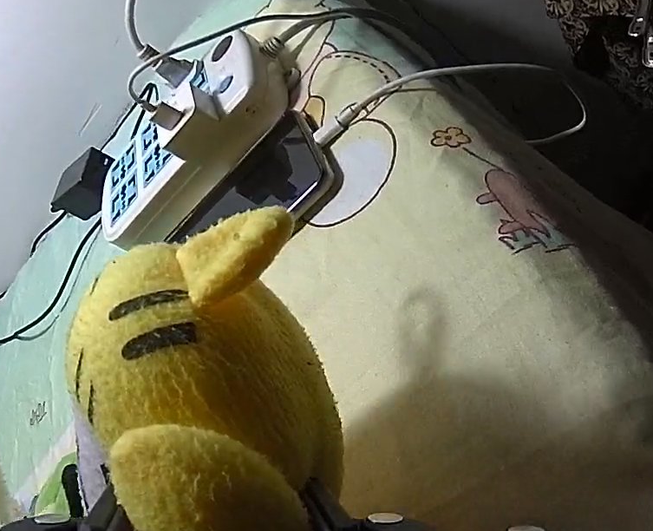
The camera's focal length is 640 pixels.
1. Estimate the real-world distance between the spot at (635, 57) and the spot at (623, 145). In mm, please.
approx. 227 mm
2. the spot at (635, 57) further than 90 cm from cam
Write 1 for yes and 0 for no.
0
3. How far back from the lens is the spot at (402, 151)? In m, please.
approx. 0.303 m
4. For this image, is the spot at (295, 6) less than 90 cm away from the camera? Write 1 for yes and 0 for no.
1
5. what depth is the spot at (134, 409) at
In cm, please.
approx. 11.4 cm
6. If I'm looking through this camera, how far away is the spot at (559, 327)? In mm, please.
approx. 210 mm
